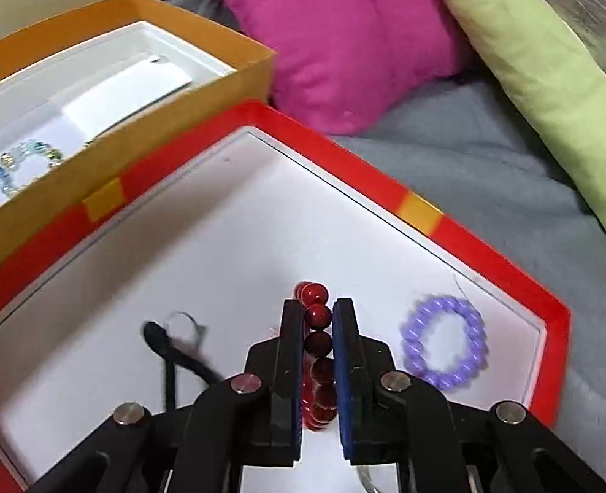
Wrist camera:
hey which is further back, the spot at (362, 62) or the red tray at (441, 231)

the spot at (362, 62)

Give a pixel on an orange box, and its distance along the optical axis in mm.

(66, 173), 157mm

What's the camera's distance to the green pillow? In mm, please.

285mm

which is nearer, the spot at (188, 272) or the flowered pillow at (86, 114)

I don't see any flowered pillow in this image.

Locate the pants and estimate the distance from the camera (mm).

I can't find the pants in this picture.

